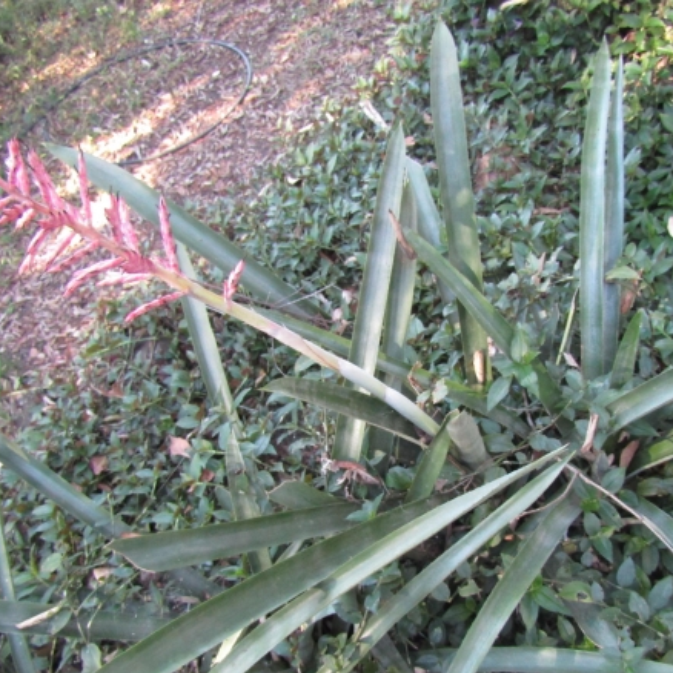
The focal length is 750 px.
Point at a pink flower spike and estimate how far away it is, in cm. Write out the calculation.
Pixel: (168, 235)
Opposite edges: (160, 198), (175, 274)
Size in the image = √((175 - 160)² + (274 - 198)²) = 77 px
Real size ≈ 7.8 cm
Distance from the camera = focal length · real size / size in the image = 750 · 7.8 / 77 = 76.0 cm
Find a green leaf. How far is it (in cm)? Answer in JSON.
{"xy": [317, 604], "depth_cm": 91.6}
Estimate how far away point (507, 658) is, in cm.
100.2
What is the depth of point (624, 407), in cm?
108.9
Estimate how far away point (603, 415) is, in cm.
108.8
